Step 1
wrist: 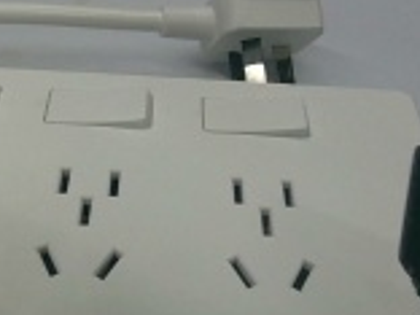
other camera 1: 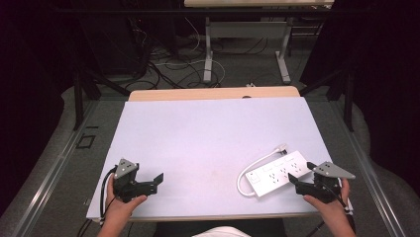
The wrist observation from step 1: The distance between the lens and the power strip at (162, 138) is 16.1 cm.
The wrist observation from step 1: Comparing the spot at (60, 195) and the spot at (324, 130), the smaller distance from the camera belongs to the spot at (60, 195).
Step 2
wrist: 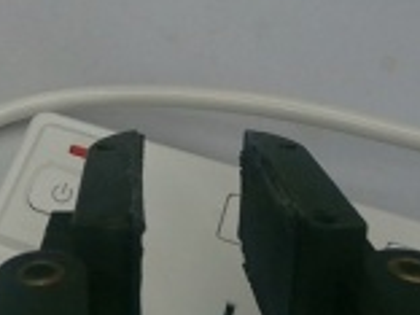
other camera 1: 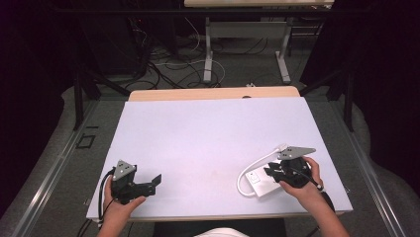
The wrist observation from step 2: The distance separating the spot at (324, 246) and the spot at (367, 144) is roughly 13.5 cm.
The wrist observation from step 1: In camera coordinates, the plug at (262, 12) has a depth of 19.1 cm.
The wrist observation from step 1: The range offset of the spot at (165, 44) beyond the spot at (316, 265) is 8.3 cm.
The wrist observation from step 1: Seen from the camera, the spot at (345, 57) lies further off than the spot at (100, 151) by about 7.9 cm.
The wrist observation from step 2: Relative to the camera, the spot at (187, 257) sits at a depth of 15.7 cm.
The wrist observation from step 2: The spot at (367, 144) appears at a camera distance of 20.7 cm.
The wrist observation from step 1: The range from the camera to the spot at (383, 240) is 15.0 cm.
